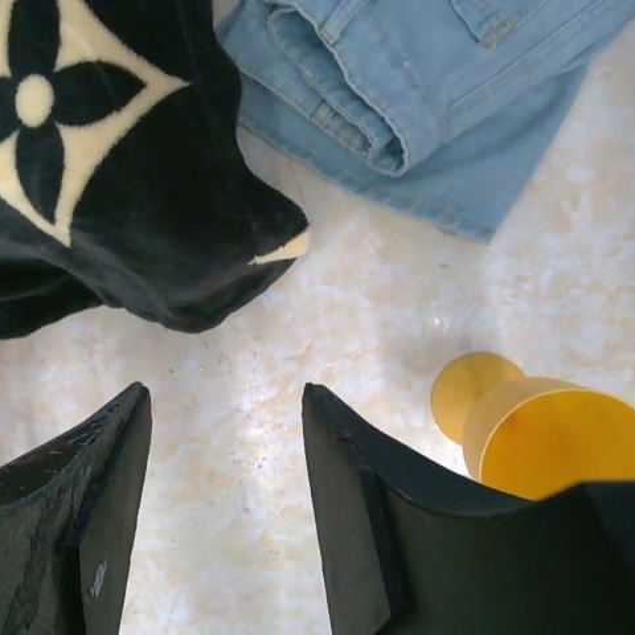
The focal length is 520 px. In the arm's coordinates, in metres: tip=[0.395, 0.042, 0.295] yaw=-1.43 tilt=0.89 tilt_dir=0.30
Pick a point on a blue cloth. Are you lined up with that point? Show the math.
Blue cloth: pixel (429, 105)
Where the gripper would land if lowered straight down: (297, 347)
Offset right in the image ~ 0.094 m
Offset up in the image ~ 0.174 m
Image right, in the arm's axes = (cos(yaw), sin(yaw)) = (cos(-1.43), sin(-1.43)) = (0.140, -0.990)
Image up, in the arm's axes = (-sin(yaw), cos(yaw)) = (0.990, 0.140)
Move = offset right * image right + offset up * image up = 0.094 * (0.140, -0.990) + 0.174 * (0.990, 0.140) = (0.185, -0.069) m
Goal = tip + move = (0.395, 0.042) + (0.185, -0.069) = (0.580, -0.027) m
Distance to move = sqrt(0.185**2 + (-0.069)**2) = 0.197 m
Lined up (within 0.02 m)? 0.197 >= 0.02, so no
